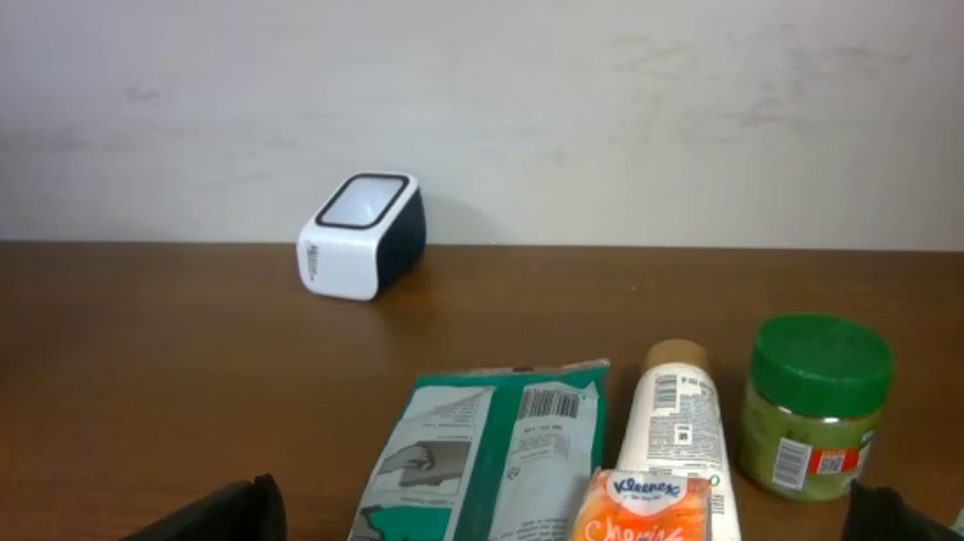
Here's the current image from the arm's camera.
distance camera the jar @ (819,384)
about 26.7 centimetres
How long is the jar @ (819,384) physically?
about 9.9 centimetres
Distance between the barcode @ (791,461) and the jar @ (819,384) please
about 5.1 centimetres
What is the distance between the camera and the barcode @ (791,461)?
about 29.4 centimetres
